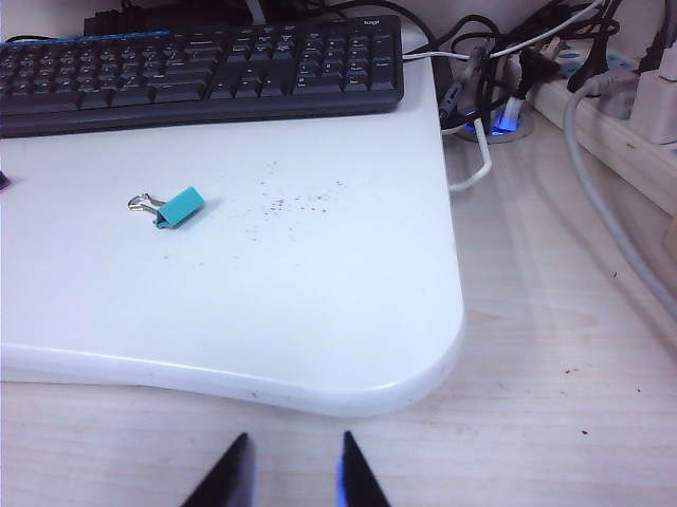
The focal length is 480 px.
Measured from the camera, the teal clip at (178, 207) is 10 inches away.
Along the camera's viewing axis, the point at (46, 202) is 12 inches out.
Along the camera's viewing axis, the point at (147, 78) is 15 inches out.
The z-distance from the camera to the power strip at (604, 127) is 15 inches.
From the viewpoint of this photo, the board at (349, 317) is 8 inches away.
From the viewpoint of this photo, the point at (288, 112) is 14 inches away.
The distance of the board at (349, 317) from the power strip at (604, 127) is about 11 inches.
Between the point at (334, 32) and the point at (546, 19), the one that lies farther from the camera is the point at (546, 19).
